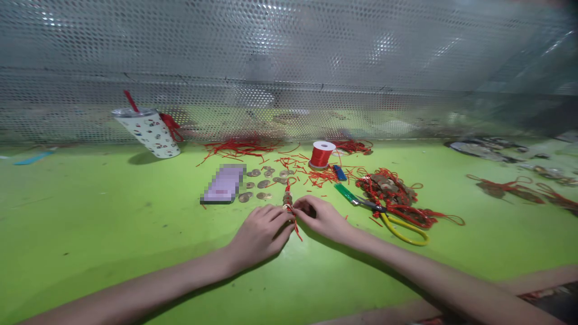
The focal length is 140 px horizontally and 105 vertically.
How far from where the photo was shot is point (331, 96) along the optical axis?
589 mm

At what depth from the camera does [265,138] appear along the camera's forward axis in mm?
598

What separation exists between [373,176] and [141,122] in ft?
2.116

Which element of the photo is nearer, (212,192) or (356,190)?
(212,192)

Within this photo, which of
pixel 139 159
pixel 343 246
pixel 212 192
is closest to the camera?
pixel 343 246

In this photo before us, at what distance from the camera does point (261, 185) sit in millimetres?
389

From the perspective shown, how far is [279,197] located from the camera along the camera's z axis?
1.166 feet

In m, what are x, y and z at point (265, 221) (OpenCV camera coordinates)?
(-0.043, 0.134, 0.239)

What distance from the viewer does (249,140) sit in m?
0.585

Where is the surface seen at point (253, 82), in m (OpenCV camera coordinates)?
(-0.134, -0.372, 0.498)

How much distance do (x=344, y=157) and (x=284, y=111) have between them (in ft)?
1.603

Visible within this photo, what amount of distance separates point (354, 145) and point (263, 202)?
47.4 cm

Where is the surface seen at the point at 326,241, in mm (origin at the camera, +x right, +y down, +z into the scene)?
(63, 189, 255)

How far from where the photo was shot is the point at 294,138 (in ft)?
2.065

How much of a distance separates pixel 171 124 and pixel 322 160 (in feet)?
1.596

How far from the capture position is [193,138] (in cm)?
64.7

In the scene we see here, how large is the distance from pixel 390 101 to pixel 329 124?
0.328 metres

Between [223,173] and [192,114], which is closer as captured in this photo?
[223,173]

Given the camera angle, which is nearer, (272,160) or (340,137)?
(272,160)

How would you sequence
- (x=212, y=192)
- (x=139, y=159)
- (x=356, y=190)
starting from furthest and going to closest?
1. (x=139, y=159)
2. (x=356, y=190)
3. (x=212, y=192)

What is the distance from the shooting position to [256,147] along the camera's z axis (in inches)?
21.61

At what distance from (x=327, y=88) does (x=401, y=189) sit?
50.7 cm

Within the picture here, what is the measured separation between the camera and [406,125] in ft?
2.808
